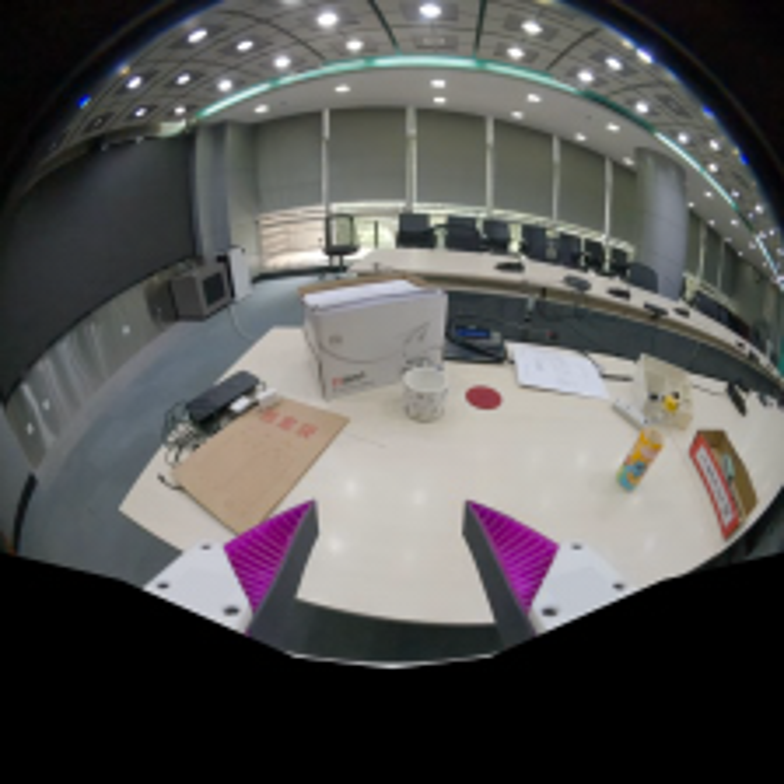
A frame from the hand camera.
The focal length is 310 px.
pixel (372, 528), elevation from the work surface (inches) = 0
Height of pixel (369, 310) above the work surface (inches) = 8
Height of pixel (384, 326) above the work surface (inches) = 7
